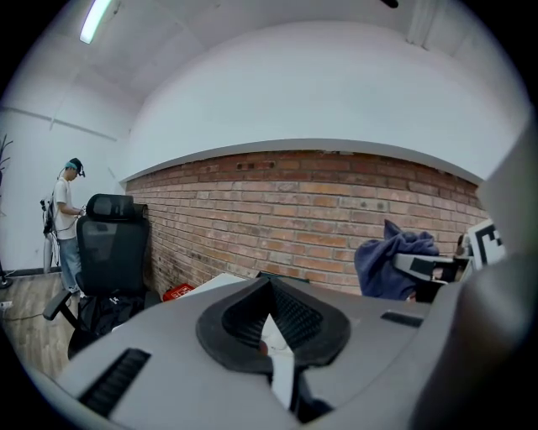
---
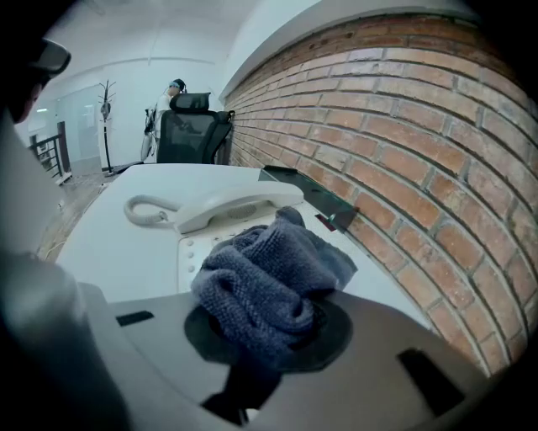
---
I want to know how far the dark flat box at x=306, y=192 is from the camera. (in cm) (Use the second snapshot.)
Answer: 28.9
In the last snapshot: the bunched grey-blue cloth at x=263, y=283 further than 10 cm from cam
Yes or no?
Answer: no
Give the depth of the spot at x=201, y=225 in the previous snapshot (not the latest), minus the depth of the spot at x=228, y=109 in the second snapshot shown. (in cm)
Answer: -82.9
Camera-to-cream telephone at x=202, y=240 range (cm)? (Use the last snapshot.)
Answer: 14.7
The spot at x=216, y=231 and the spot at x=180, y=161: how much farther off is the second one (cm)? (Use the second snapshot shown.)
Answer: 65.8
